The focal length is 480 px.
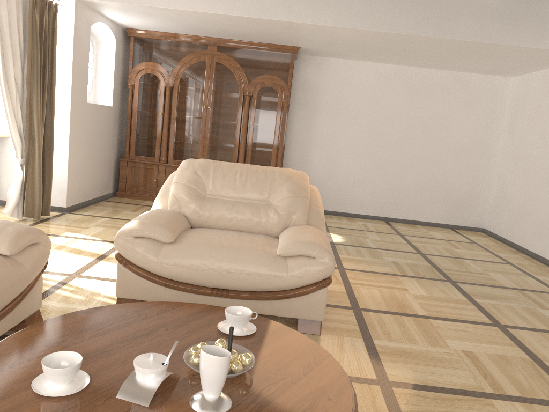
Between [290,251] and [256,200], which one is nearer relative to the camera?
[290,251]

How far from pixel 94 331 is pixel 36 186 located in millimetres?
3551

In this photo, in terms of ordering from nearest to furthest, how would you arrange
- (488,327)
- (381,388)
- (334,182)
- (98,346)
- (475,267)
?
(98,346) → (381,388) → (488,327) → (475,267) → (334,182)

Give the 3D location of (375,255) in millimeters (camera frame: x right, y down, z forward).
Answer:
(1053, 514, 4981)

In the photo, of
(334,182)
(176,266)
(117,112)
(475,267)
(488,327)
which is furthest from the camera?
(334,182)

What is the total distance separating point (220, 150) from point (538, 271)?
4.16m

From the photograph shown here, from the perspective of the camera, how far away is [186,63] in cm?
645

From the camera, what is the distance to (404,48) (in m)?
5.69

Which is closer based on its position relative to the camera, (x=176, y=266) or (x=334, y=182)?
(x=176, y=266)

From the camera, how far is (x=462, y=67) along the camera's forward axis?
6.50m

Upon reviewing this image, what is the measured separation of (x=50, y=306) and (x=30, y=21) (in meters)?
2.97

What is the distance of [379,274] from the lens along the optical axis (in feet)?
14.0

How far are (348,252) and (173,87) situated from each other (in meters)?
3.38

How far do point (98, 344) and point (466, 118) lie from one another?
6627mm

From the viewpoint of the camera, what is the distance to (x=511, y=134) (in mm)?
6690

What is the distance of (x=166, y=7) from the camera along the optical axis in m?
4.98

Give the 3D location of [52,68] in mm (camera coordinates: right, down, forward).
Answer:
(-2269, -1404, 4854)

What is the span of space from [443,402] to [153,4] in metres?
4.58

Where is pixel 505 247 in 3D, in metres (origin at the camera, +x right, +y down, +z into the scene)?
(3.02, 0.54, 6.21)

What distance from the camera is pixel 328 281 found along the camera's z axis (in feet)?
9.03

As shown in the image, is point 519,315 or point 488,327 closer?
point 488,327

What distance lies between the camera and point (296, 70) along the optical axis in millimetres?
6964

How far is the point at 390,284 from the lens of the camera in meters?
4.01
